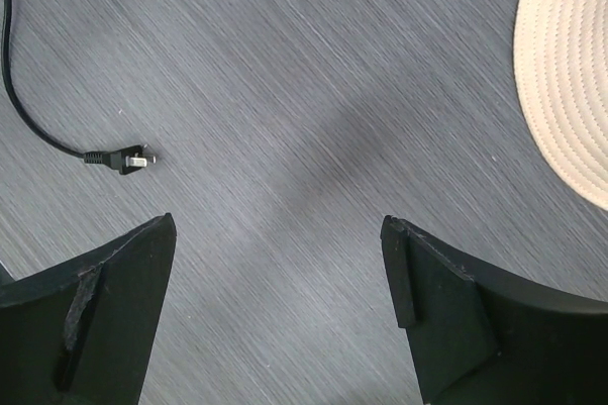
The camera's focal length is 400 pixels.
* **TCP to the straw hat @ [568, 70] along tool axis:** 14.2 cm
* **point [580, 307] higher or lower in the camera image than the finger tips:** Lower
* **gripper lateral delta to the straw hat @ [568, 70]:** Right by 19.0 cm
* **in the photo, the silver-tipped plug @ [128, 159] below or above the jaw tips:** Above
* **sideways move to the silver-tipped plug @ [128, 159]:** Left by 11.9 cm
